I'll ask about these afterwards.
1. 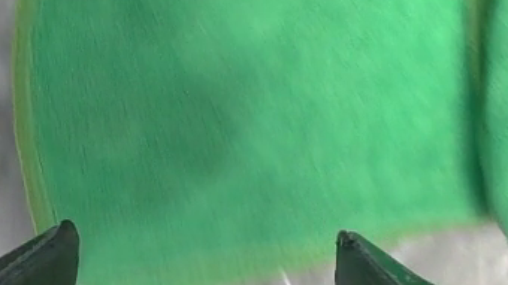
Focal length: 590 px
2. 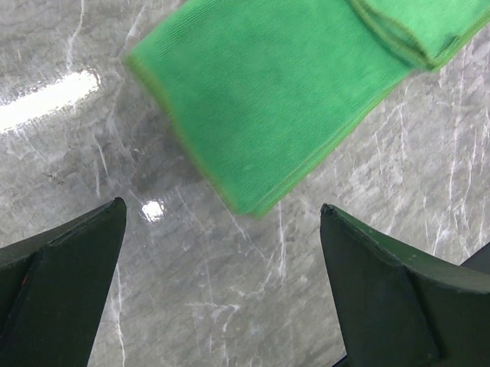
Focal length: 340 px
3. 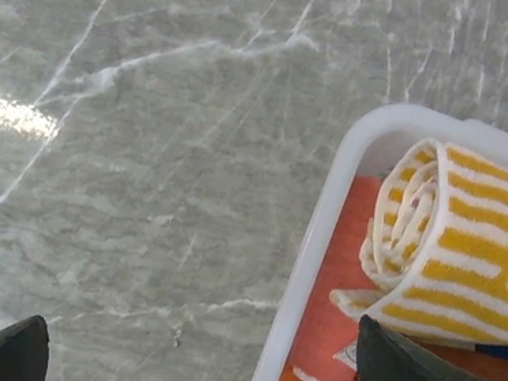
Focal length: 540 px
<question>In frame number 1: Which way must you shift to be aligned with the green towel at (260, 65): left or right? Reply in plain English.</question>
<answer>I'd say right.</answer>
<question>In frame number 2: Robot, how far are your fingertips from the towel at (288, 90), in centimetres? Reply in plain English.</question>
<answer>About 13.8 centimetres from the towel at (288, 90).</answer>
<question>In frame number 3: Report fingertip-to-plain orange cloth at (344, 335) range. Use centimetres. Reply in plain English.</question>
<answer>The plain orange cloth at (344, 335) is 19.3 centimetres away.</answer>
